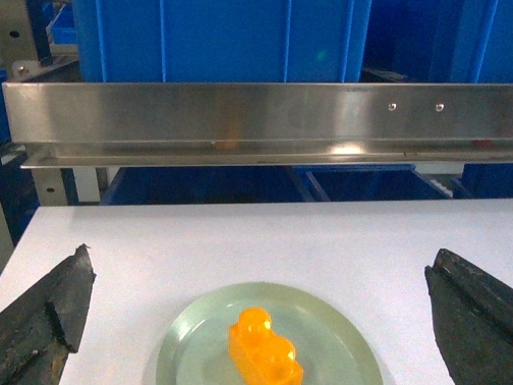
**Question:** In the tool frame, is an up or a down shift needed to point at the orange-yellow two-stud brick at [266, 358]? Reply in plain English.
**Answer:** In gripper coordinates, the vertical direction toward the orange-yellow two-stud brick at [266, 358] is down.

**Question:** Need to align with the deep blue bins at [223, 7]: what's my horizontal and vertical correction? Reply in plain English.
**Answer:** I'd say 0.0 centimetres to the left and 0.7 centimetres up.

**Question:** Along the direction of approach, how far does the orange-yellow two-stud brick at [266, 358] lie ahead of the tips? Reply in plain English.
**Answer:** Around 11.7 centimetres forward.

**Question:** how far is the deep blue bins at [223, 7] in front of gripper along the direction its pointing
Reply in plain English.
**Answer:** The deep blue bins at [223, 7] are 38.2 centimetres ahead.

